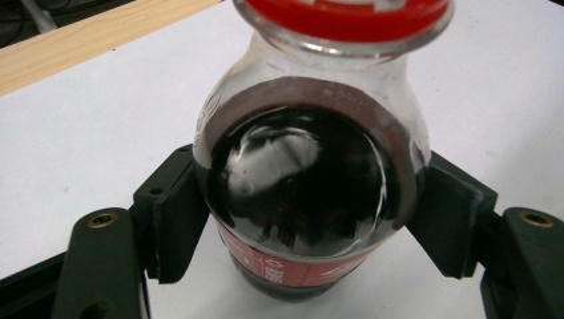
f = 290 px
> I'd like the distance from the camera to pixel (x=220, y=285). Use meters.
0.151
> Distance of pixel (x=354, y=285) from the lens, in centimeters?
15.3
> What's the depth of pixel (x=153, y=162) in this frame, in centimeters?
19.0
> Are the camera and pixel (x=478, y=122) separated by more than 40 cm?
No.
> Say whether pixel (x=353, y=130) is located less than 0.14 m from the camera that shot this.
Yes.
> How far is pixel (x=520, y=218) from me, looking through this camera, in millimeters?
68
